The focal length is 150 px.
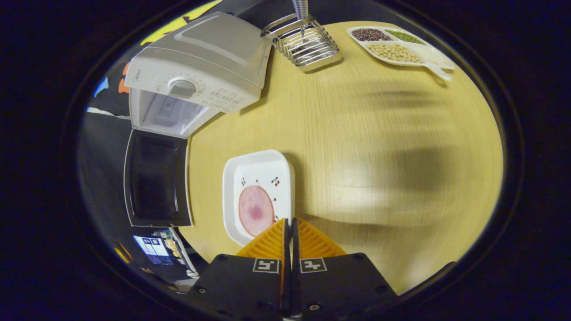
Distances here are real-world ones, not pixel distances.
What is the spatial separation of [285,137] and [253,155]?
4.8 cm

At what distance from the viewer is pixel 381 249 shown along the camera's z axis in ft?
0.32

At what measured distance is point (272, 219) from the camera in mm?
169

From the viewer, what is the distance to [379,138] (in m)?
0.11

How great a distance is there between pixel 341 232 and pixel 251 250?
0.304ft

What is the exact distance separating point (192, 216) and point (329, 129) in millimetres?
510

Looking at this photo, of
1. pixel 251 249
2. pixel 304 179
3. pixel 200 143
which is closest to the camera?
pixel 251 249

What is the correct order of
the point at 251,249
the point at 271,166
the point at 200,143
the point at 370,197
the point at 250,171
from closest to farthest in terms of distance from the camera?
the point at 251,249 → the point at 370,197 → the point at 271,166 → the point at 250,171 → the point at 200,143

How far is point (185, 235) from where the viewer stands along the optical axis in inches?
20.70

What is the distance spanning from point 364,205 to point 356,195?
14mm

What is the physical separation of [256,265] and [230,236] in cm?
16.2

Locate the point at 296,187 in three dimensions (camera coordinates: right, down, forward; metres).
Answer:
(0.012, 0.031, 0.162)

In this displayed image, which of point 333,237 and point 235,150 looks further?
point 235,150

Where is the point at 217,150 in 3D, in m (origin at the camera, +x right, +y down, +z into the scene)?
(-0.148, -0.033, 0.283)

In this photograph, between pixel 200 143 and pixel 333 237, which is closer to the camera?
pixel 333 237

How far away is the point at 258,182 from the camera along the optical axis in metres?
0.19

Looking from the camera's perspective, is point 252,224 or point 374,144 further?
point 252,224

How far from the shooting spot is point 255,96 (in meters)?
0.19

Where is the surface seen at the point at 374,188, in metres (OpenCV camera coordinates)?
(0.081, 0.026, 0.113)

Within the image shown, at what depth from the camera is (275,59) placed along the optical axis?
20.7cm

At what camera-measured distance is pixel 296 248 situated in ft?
0.29

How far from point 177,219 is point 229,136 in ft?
1.25

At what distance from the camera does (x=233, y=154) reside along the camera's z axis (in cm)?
24.3
